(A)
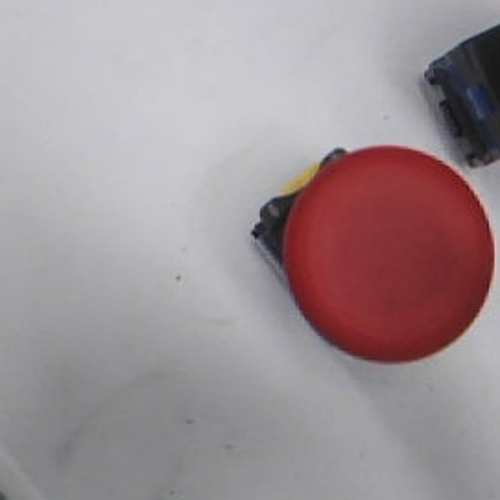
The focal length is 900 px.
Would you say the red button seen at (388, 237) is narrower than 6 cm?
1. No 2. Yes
2

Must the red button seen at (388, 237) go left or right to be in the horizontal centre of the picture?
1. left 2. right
1

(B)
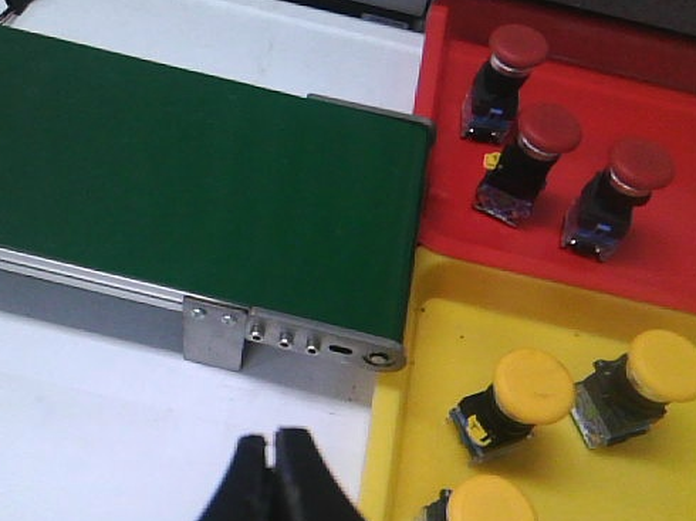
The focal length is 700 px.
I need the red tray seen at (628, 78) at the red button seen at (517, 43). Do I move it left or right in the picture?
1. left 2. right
1

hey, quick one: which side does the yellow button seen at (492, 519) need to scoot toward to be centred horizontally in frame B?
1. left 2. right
1

